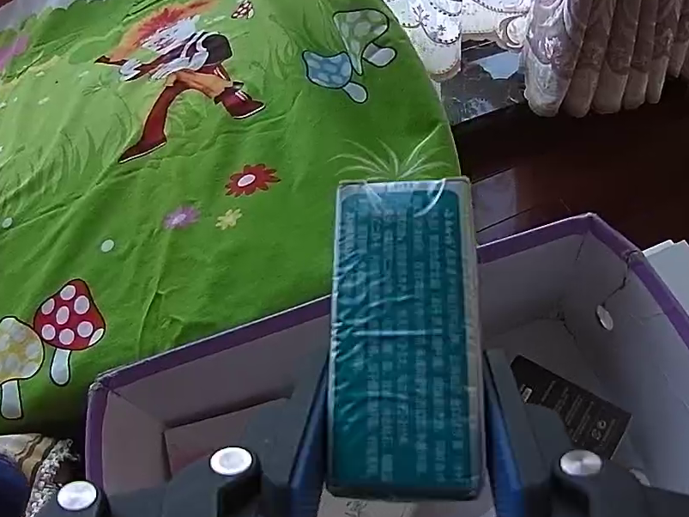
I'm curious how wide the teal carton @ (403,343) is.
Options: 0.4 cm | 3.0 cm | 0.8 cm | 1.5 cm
3.0 cm
